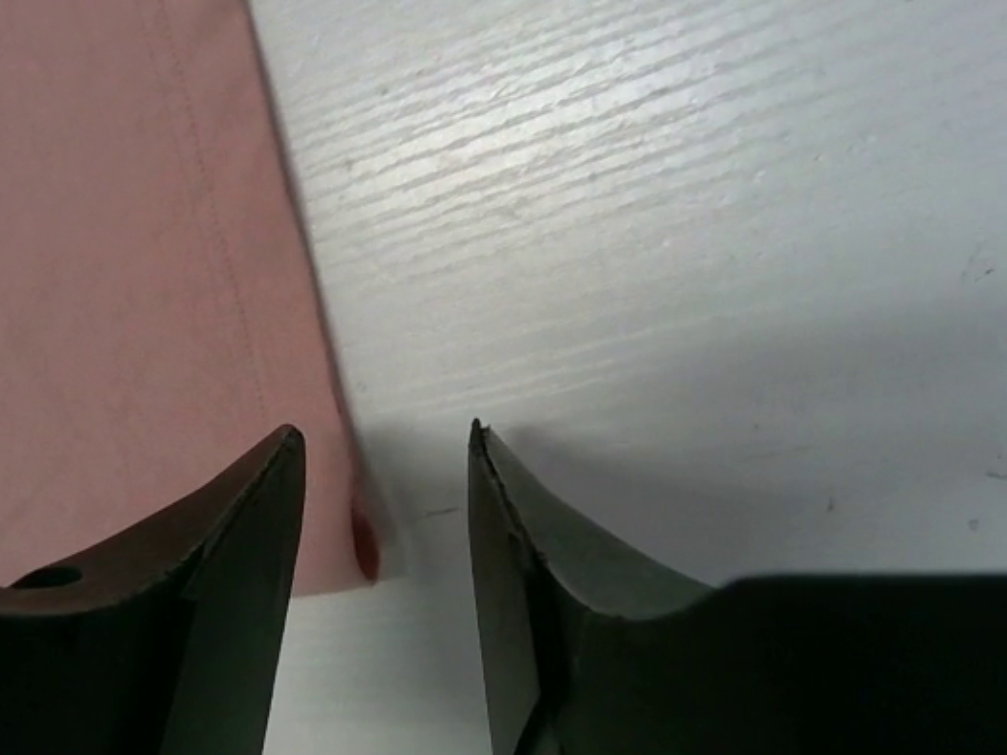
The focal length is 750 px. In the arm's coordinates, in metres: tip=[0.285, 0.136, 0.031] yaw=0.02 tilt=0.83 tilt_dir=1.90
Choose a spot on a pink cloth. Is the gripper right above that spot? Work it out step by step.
Pink cloth: pixel (62, 304)
Going straight down, the gripper lands at: (418, 427)
Gap right in the picture ≈ -0.096 m
Gap up in the picture ≈ 0.025 m
Picture right, in the arm's axes = (cos(yaw), sin(yaw)) = (cos(0.02), sin(0.02)) = (1.000, 0.020)
Picture up, in the arm's axes = (-sin(yaw), cos(yaw)) = (-0.020, 1.000)
Move = gap right × picture right + gap up × picture up = -0.096 × (1.000, 0.020) + 0.025 × (-0.020, 1.000) = (-0.097, 0.023) m
Goal = tip + move = (0.285, 0.136) + (-0.097, 0.023) = (0.188, 0.159) m
Distance to move = √((-0.097)² + 0.023²) = 0.100 m
Lined up (within 0.02 m)? 0.100 ≥ 0.02, so no
